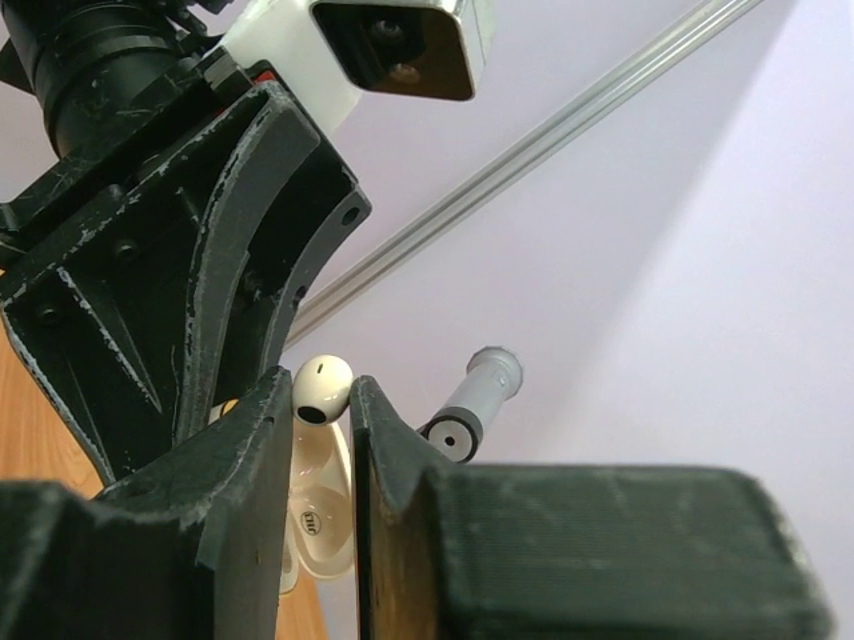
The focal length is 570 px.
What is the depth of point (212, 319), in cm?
15.0
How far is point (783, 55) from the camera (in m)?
0.635
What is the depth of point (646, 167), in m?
0.681
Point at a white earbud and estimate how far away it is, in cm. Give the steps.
Location: (319, 392)
Edges: (314, 424), (329, 355)
Span in pixels = √((329 − 314)² + (424 − 355)²) = 71 px
Real span ≈ 1.7 cm
Depth = focal length × real span ÷ span in pixels = 570 × 1.7 ÷ 71 = 13.6 cm
